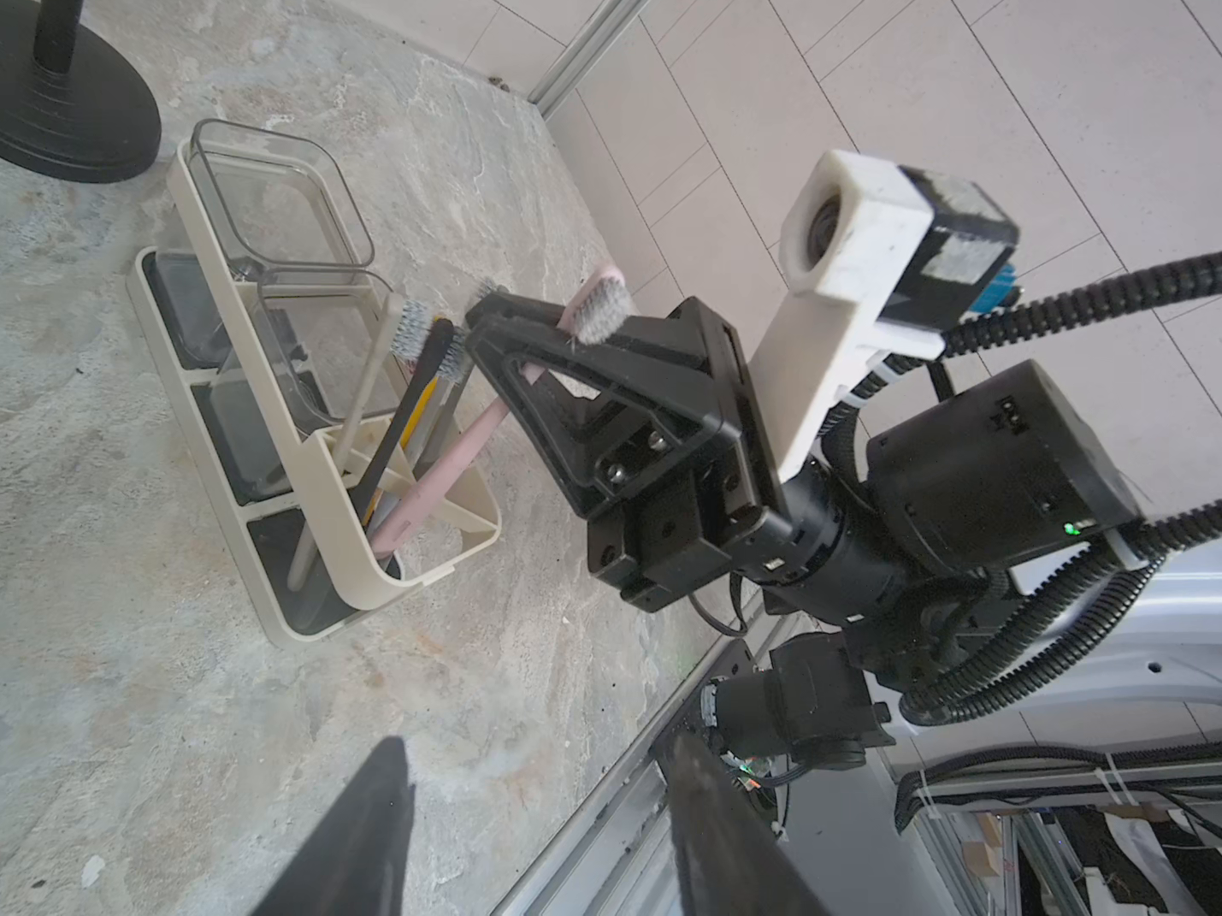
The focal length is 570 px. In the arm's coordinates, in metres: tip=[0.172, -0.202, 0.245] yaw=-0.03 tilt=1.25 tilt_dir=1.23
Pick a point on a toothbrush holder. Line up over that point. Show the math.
Toothbrush holder: at (357, 569)
Going straight down, the gripper lands at: (155, 842)
Error right in the picture ≈ 0.021 m
Error up in the picture ≈ 0.086 m
Picture right, in the arm's axes = (cos(yaw), sin(yaw)) = (cos(-0.03), sin(-0.03)) = (1.000, -0.030)
Picture up, in the arm's axes = (-sin(yaw), cos(yaw)) = (0.030, 1.000)
Move = error right × picture right + error up × picture up = 0.021 × (1.000, -0.030) + 0.086 × (0.030, 1.000) = (0.024, 0.085) m
New position = tip + move = (0.172, -0.202) + (0.024, 0.085) = (0.196, -0.117) m
Distance to move = √(0.024² + 0.085²) = 0.088 m
Lined up already (within 0.02 m)? 0.088 ≥ 0.02, so no
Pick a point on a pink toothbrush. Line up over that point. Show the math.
Pink toothbrush: at (447, 467)
Going straight down, the gripper lands at: (155, 842)
Error right in the picture ≈ 0.035 m
Error up in the picture ≈ 0.120 m
Picture right, in the arm's axes = (cos(yaw), sin(yaw)) = (cos(-0.03), sin(-0.03)) = (1.000, -0.030)
Picture up, in the arm's axes = (-sin(yaw), cos(yaw)) = (0.030, 1.000)
Move = error right × picture right + error up × picture up = 0.035 × (1.000, -0.030) + 0.120 × (0.030, 1.000) = (0.039, 0.119) m
New position = tip + move = (0.172, -0.202) + (0.039, 0.119) = (0.211, -0.083) m
Distance to move = √(0.039² + 0.119²) = 0.125 m
Lined up already (within 0.02 m)? 0.125 ≥ 0.02, so no
